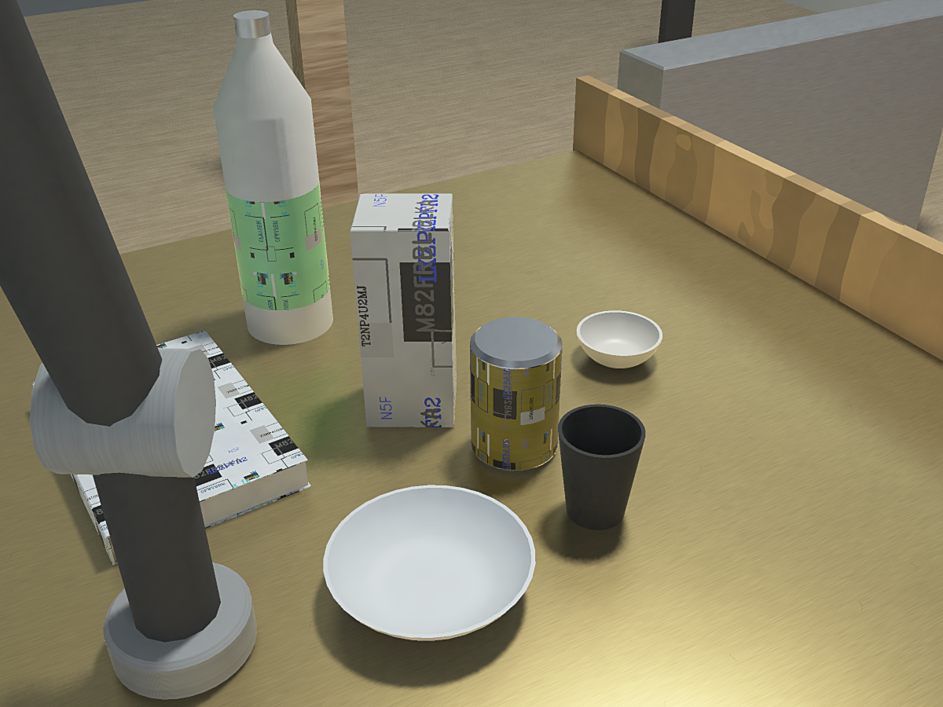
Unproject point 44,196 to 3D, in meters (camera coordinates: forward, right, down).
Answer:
(0.421, -0.181, -0.066)

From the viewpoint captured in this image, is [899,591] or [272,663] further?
[899,591]

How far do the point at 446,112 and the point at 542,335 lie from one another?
2.79 metres

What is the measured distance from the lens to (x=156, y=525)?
1.907ft

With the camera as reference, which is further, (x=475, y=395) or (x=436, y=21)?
(x=436, y=21)

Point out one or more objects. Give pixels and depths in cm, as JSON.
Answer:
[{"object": "cup", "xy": [599, 475], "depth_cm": 72.5}, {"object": "can", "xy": [515, 393], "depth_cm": 77.6}]

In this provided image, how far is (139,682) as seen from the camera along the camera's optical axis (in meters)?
0.63

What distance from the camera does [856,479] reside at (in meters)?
0.81

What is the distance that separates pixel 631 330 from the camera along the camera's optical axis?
98.1cm

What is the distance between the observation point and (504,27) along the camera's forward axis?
435.8cm

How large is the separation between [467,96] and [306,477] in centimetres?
298.4

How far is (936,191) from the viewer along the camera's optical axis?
2865 millimetres

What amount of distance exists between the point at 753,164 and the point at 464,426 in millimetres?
484

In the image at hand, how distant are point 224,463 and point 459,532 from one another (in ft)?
0.65

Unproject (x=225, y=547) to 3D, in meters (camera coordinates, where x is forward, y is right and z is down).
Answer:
(0.753, -0.187, 0.148)

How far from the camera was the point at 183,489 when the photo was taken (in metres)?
0.59

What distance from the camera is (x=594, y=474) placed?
0.72 metres

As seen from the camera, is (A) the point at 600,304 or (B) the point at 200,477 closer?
(B) the point at 200,477
